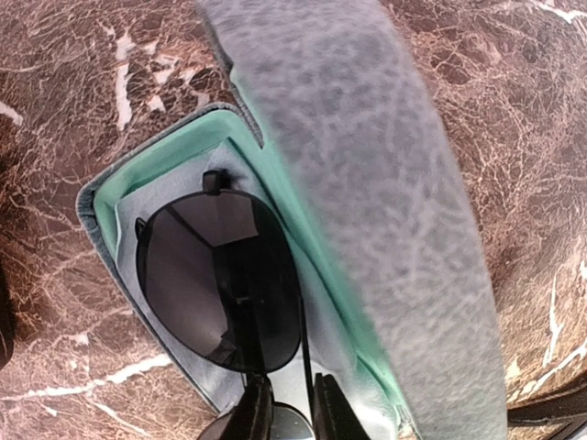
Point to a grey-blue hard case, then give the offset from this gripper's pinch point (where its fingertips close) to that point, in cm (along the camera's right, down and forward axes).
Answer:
(101, 197), offset (-6.9, -6.2, 0.7)

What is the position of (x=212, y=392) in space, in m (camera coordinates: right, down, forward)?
(-0.029, 0.068, 0.111)

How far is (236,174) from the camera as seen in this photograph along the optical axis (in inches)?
4.14

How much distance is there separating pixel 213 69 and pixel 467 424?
123 millimetres

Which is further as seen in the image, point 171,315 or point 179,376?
point 179,376

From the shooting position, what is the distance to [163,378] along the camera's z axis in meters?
0.12

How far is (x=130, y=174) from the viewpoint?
9.8 cm

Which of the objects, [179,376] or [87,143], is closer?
[87,143]

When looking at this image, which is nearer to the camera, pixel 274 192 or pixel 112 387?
pixel 274 192

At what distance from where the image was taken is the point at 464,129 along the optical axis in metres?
0.11

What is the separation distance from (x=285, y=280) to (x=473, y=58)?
12.3cm

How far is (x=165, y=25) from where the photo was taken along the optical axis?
9.8 centimetres

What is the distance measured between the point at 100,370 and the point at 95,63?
13.7cm

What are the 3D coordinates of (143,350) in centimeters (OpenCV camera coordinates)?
(-6.3, 5.7, 12.1)

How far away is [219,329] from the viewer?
101mm

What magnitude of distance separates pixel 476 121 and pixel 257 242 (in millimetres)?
105

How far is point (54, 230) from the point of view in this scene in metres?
0.11

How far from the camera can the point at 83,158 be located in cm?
10.5
